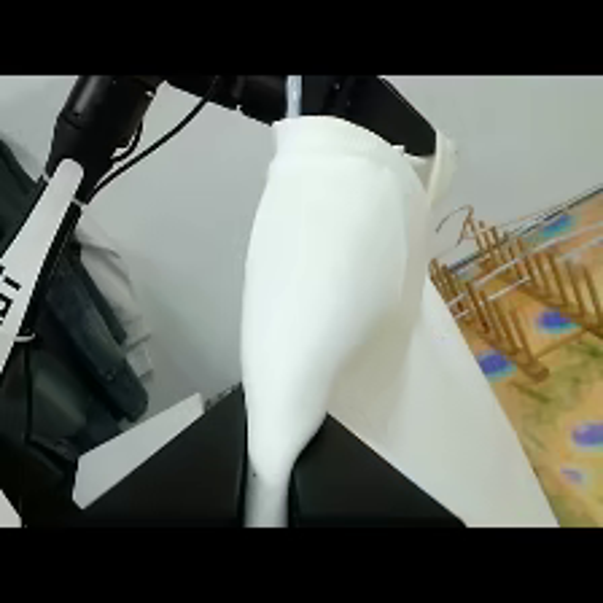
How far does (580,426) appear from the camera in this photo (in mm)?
683

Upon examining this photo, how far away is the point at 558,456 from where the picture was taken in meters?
0.664

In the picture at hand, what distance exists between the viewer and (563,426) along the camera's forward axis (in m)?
0.695

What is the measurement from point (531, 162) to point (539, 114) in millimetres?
81

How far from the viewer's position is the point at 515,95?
104.5 cm

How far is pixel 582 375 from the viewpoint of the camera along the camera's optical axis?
753 mm

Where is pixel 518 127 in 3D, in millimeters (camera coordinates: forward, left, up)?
(1070, -443, 356)

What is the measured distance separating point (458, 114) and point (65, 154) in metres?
0.734

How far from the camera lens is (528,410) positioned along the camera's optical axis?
2.449 ft

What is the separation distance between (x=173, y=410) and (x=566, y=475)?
773 millimetres

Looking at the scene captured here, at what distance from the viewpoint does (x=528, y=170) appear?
1099 mm

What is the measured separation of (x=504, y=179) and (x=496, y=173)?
0.019 metres

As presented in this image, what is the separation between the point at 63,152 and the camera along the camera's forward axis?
581mm

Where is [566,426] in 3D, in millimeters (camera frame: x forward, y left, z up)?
(693, -341, -105)

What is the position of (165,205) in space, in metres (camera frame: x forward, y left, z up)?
(1.159, 0.181, 0.240)

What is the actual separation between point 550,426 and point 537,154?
59.1cm

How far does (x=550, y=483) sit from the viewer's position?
0.640 meters
